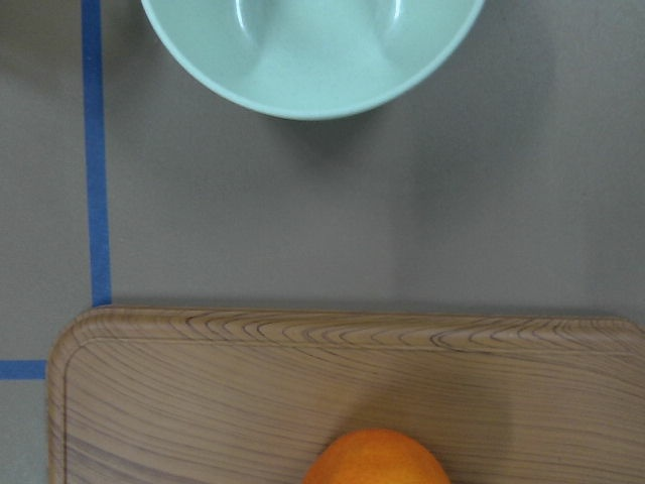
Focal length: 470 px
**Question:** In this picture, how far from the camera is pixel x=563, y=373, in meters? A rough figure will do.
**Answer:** 0.19 meters

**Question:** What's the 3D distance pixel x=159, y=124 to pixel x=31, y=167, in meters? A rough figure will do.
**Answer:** 0.06 meters

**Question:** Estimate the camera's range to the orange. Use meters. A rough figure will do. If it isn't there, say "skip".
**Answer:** 0.17 meters

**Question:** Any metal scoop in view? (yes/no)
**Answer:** no

